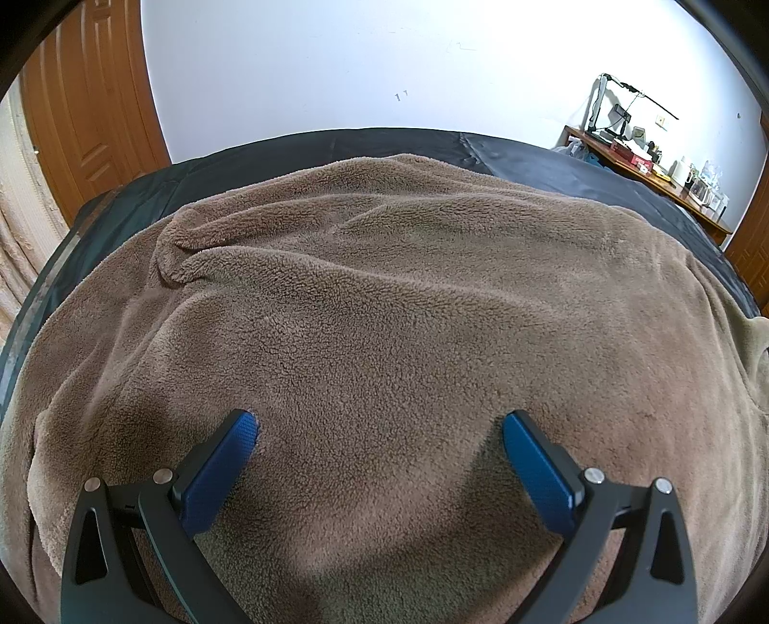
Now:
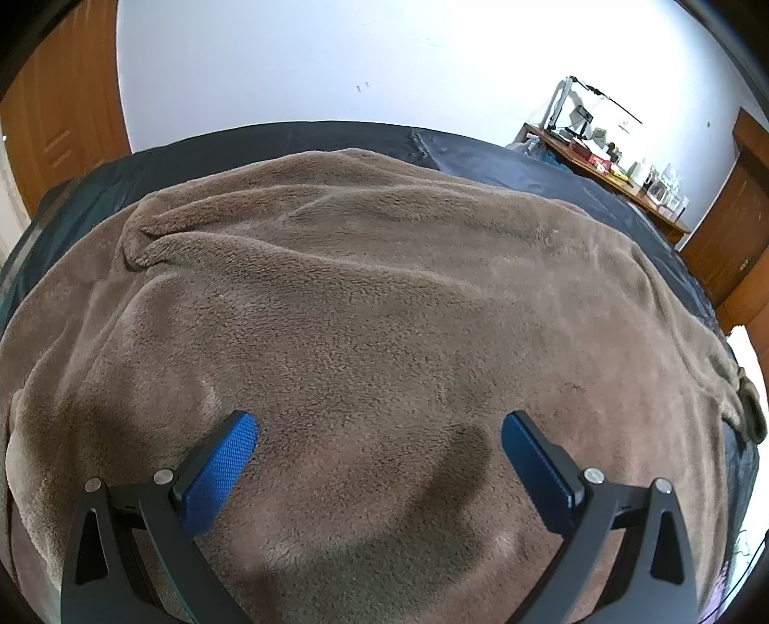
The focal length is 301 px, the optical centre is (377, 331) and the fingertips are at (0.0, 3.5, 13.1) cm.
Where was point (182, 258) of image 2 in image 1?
[222, 275]
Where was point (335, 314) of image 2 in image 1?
[397, 341]
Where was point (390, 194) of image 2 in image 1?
[451, 203]
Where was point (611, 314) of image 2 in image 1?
[676, 329]
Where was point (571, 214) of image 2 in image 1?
[633, 222]
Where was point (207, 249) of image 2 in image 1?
[250, 266]
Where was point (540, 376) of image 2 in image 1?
[614, 406]
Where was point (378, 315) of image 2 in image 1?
[445, 341]
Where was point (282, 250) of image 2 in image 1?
[335, 267]
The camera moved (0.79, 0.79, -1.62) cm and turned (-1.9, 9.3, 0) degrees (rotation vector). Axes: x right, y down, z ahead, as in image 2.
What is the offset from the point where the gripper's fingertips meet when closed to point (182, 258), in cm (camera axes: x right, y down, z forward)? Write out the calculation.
Match in image 1: (222, 275)
Lens distortion: too large to triangulate
Estimated depth ≈ 14.1 cm
Right of the camera ≈ -11.1 cm
Down from the camera ≈ -4.1 cm
From the fingertips = (right, down, depth) - fingertips = (-11.1, -4.1, 14.1) - (0.0, 3.5, 13.1) = (-11.1, -7.6, 1.0) cm
Between the fingers? no
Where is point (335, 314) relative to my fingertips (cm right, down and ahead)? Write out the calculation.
Match in image 1: (397, 341)
Lens distortion: small
With the camera's turn undone = (397, 341) rotated by (1.9, -9.3, 0) degrees = (348, 331)
Parallax in y = 331 - 314 = 17 px
Pixels from centre = 331 - 331 = 0 px
Depth = (focal length * move down - pixels from centre * move ahead) / parallax = (301 * 0.79 - 0 * (-1.62)) / 17 = (237.79 - 0) / 17 = 237.79 / 17 = 14.0 cm
Right of the camera = (x - centre x) * depth / focal length = (335 - 377) * 14.0 / 301 = -2.0 cm
Down from the camera = (y - centre y) * depth / focal length = (314 - 331) * 14.0 / 301 = -0.8 cm
From the fingertips = (right, down, depth) - fingertips = (-2.0, -0.8, 14.0) - (0.0, 3.5, 13.1) = (-2.0, -4.3, 0.9) cm
Between the fingers? no
